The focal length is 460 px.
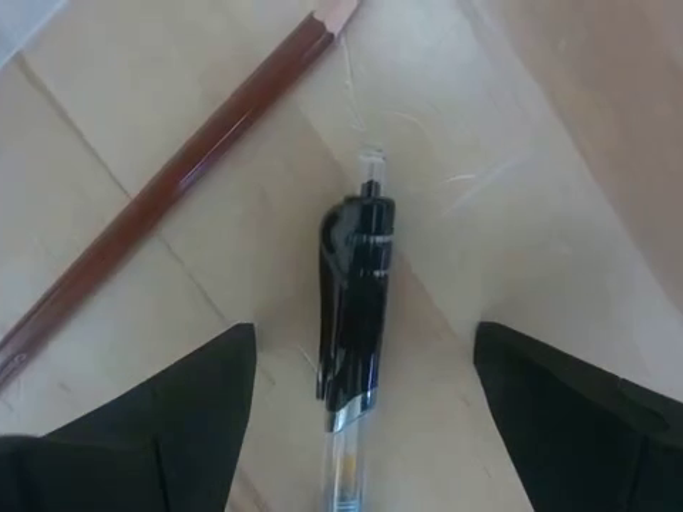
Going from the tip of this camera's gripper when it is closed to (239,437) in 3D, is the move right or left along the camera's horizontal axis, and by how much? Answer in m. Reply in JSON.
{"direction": "left", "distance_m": 0.026}

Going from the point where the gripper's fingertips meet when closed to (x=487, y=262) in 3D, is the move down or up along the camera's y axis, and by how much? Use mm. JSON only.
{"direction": "up", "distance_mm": 18}

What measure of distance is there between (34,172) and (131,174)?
0.02 m

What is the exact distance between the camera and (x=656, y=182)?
9.5cm

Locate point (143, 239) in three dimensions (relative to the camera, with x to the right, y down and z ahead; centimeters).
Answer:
(-4.4, -0.4, 9.9)

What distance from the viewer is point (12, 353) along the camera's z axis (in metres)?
0.11

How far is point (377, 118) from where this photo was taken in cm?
9.4

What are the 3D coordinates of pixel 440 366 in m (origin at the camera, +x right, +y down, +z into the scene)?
(0.022, 0.025, 0.104)

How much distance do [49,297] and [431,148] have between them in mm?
91

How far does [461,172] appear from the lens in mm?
95

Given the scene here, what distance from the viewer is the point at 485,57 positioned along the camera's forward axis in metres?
0.09

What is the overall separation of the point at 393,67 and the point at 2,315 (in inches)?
4.08

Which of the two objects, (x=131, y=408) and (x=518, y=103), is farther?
(x=518, y=103)

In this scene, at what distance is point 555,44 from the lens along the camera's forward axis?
0.09 m

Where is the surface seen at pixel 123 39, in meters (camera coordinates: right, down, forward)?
(-0.044, -0.044, 0.091)

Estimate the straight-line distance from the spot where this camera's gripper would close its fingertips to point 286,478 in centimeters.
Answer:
4.0

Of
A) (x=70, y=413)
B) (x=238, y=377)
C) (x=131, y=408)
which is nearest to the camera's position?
(x=131, y=408)

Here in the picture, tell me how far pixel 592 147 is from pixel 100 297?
110mm

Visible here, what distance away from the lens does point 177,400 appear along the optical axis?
0.214 feet

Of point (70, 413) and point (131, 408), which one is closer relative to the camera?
point (131, 408)

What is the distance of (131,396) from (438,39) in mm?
84

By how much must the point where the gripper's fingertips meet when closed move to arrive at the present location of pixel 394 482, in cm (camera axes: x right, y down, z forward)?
(0.7, 3.5, 0.1)

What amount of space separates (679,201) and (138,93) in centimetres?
11.2

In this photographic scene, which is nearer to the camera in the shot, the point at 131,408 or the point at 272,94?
the point at 131,408

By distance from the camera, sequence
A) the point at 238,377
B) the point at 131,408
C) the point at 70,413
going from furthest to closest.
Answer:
the point at 70,413
the point at 238,377
the point at 131,408

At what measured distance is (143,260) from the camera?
0.330 feet

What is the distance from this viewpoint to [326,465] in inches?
4.32
